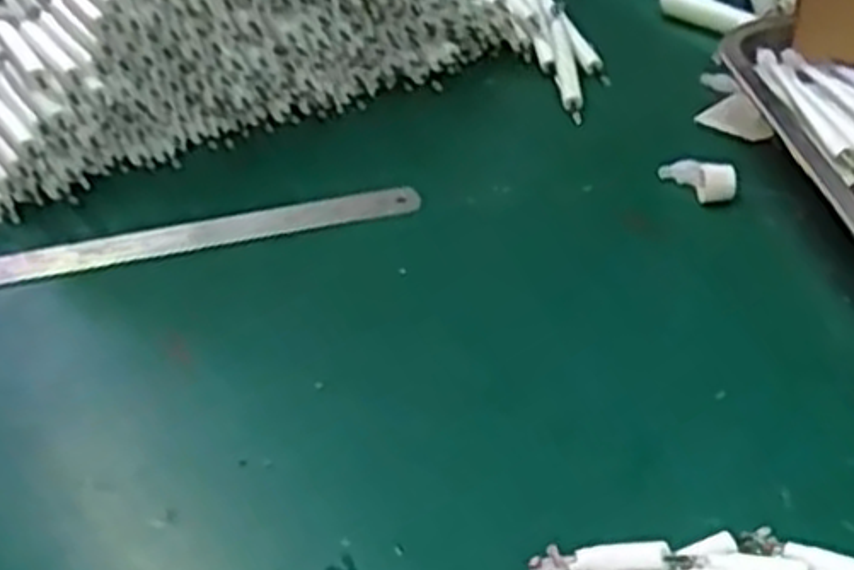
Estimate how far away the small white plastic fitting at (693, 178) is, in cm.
68.8
